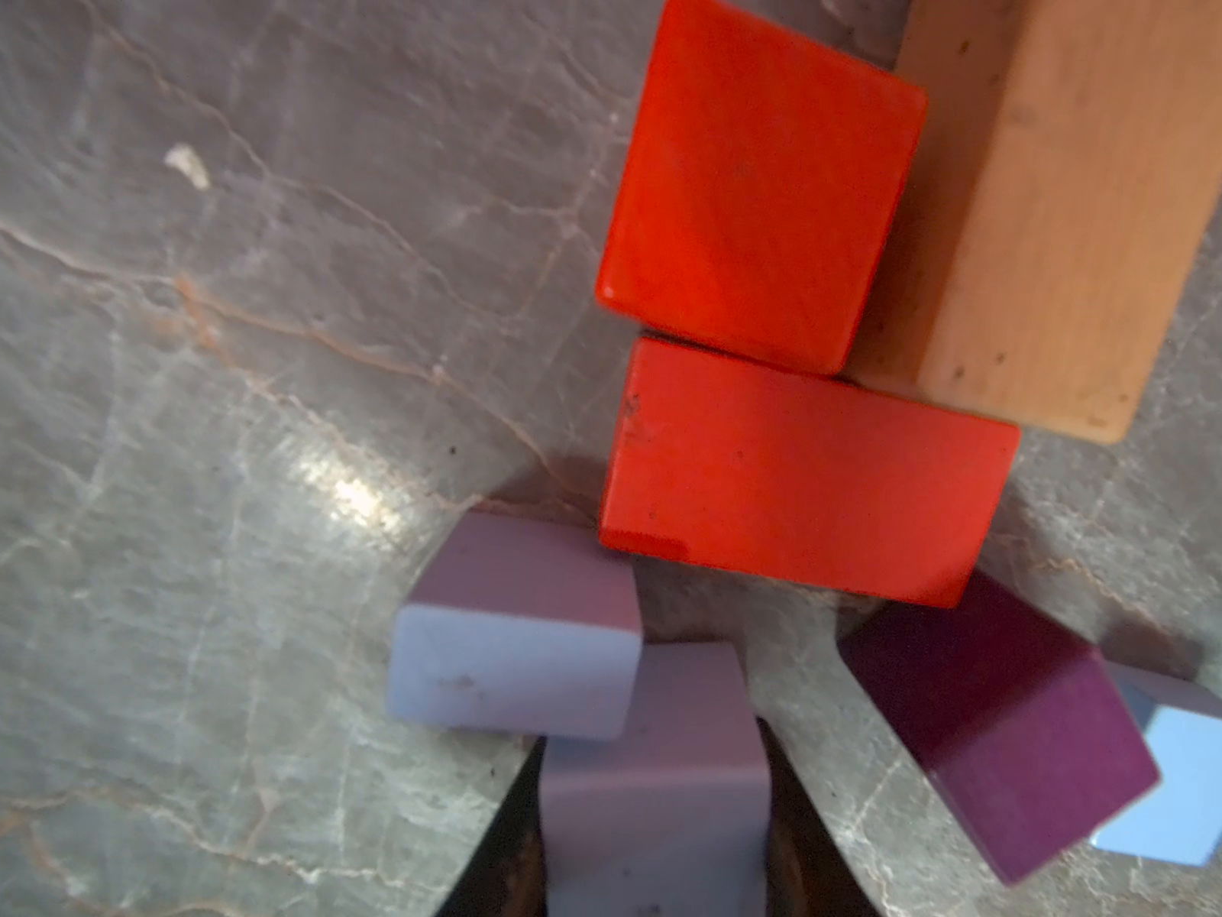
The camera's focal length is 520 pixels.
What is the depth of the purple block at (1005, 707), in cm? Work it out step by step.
Actual size ≈ 2.8 cm
Edges: (922, 767), (1093, 646)
Size in the image = √((1093 − 922)² + (767 − 646)²) = 209 px
Distance = focal length × actual size / size in the image = 520 × 2.8 / 209 = 7.0 cm
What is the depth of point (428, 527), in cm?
8.7
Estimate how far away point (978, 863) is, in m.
0.117
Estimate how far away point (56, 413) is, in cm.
7.7
